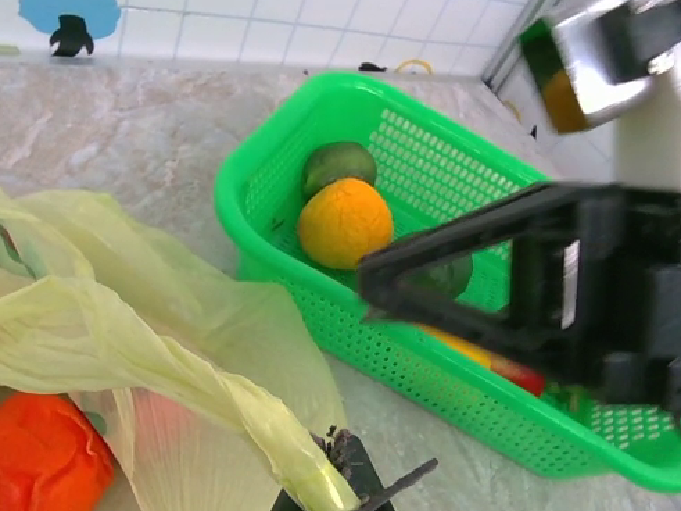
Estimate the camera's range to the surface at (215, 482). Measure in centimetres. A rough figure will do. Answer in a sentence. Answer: Relative to the camera, the surface at (215, 482) sits at a depth of 24 centimetres.
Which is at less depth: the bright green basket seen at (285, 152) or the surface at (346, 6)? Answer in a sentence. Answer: Weighing the bright green basket seen at (285, 152) against the surface at (346, 6) for camera distance, the nearer is the bright green basket seen at (285, 152).
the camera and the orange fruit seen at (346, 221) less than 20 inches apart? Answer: Yes.
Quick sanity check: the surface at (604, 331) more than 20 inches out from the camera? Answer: No.
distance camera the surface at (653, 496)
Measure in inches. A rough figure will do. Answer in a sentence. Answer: The distance from the camera to the surface at (653, 496) is 17 inches.
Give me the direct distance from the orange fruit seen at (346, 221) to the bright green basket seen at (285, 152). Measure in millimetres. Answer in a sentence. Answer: The estimated distance from the bright green basket seen at (285, 152) to the orange fruit seen at (346, 221) is 73 millimetres.
